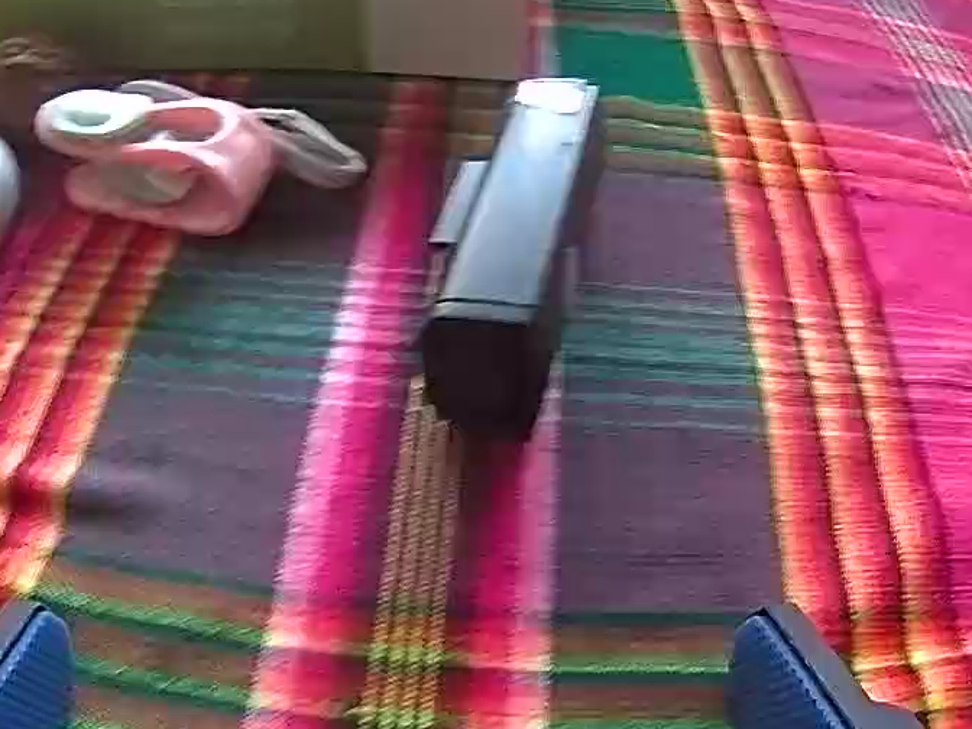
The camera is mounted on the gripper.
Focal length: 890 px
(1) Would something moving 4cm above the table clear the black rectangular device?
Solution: Yes.
